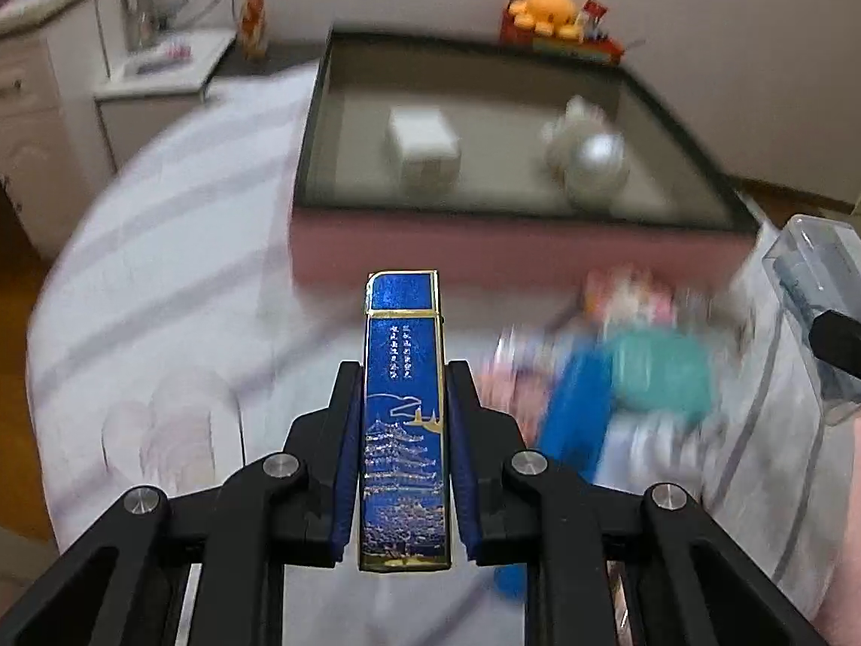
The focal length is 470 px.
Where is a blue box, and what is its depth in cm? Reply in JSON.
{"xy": [403, 472], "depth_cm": 8.5}
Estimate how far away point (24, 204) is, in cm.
94.8
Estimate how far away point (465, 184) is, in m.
0.301
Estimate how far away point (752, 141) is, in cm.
162.1
